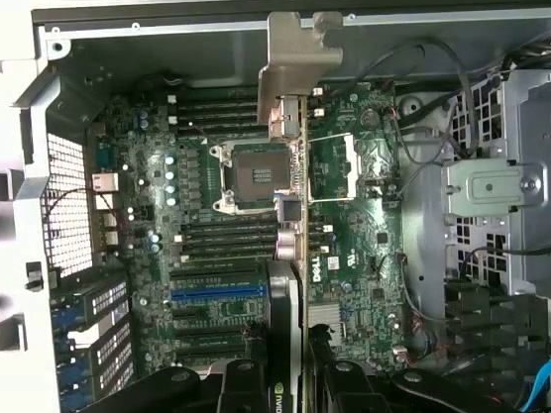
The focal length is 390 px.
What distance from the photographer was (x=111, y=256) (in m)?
0.383

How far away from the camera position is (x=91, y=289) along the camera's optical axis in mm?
304

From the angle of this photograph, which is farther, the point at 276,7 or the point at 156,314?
the point at 156,314

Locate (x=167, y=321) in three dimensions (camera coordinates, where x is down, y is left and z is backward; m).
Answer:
(0.119, 0.112, -0.397)

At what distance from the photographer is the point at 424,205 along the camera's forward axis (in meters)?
0.429

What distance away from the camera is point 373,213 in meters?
0.411

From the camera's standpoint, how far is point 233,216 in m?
0.400

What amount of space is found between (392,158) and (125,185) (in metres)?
0.276

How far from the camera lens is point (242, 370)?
0.345 feet

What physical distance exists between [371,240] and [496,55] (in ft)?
0.679

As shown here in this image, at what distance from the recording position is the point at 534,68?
0.352 metres

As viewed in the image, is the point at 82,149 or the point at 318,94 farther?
the point at 318,94

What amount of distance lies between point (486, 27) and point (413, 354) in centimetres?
31.4

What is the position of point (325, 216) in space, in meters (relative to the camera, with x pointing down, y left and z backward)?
(0.010, -0.051, -0.400)

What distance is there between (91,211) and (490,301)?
0.369m

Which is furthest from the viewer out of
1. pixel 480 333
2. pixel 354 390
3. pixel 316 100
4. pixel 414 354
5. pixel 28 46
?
pixel 414 354

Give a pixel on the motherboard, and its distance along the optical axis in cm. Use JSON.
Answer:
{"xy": [366, 207], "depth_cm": 41.0}

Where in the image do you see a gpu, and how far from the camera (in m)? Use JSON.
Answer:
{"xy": [281, 316], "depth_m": 0.139}

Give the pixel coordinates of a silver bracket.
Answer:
[296, 63]

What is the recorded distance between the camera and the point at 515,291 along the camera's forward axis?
0.341m
